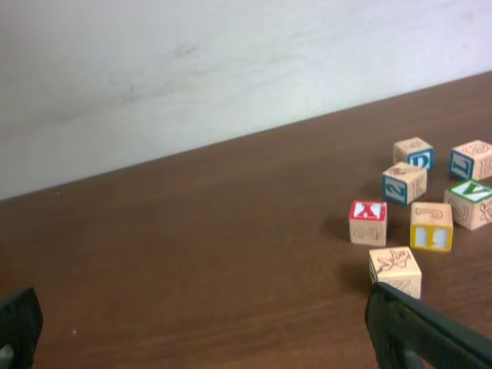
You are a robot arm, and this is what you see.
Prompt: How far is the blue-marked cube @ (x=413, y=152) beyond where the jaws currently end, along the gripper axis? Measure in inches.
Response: 11.3

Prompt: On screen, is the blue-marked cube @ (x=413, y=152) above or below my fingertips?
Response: above

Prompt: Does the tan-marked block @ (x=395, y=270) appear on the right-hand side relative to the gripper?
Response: yep

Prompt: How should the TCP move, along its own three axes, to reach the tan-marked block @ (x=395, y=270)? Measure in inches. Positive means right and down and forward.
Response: 5.8, 3.9, 5.1

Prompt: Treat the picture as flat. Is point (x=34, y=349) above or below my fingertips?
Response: below

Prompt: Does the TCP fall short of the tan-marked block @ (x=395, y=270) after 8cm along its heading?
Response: yep

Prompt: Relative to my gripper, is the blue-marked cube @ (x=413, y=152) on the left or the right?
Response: right

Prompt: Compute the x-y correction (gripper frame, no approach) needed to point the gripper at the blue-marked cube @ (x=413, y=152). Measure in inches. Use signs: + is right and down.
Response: 9.3, 2.4

